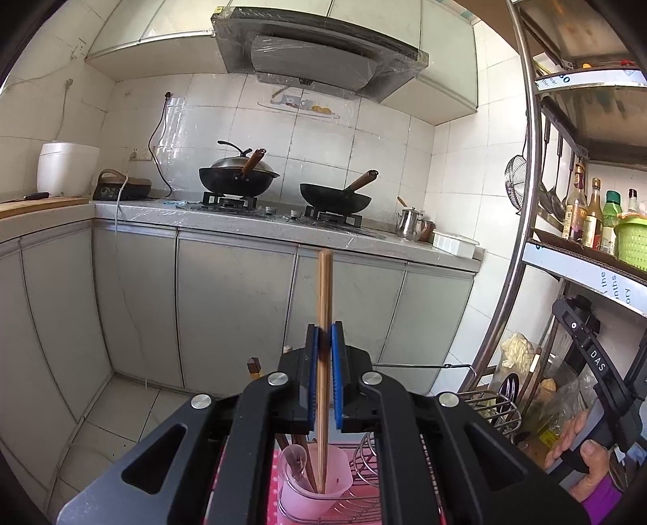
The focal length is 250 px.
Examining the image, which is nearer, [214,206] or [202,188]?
[214,206]

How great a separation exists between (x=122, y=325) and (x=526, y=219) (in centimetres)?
126.4

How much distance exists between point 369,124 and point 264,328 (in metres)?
1.181

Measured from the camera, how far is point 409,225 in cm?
109.4

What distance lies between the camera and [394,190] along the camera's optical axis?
134.9 cm

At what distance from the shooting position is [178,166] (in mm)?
1077

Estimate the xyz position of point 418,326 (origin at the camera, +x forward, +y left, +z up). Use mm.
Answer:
(945, -386, -246)

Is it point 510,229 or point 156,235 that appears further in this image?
point 510,229

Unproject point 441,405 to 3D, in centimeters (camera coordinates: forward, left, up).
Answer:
(6.4, -3.7, -4.4)

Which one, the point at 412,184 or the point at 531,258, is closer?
the point at 531,258

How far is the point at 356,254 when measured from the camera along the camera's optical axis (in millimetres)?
807

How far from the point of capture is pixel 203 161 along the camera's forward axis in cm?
110.4

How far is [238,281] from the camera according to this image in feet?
2.476

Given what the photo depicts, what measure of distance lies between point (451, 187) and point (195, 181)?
1.344 metres

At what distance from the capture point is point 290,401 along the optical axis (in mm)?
74

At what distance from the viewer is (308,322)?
84.2 cm

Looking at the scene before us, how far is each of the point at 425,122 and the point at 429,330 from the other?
1223 millimetres
